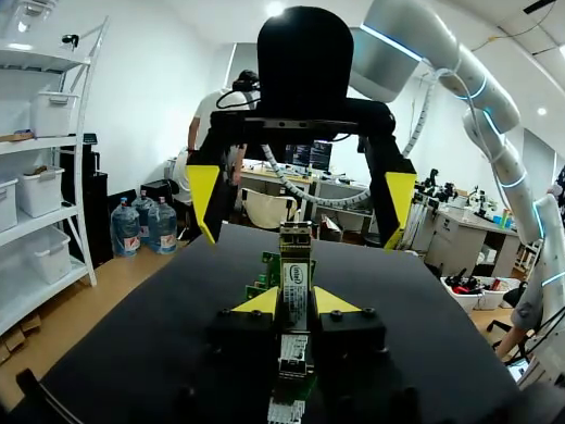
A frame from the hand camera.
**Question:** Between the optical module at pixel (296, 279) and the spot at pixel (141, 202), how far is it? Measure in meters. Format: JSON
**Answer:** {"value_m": 2.21}

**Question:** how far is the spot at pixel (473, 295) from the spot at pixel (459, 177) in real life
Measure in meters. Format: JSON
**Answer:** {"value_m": 2.01}

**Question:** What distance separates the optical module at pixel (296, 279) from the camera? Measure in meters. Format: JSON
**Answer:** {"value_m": 0.10}

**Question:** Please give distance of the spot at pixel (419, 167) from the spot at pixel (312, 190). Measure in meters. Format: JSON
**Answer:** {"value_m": 1.59}

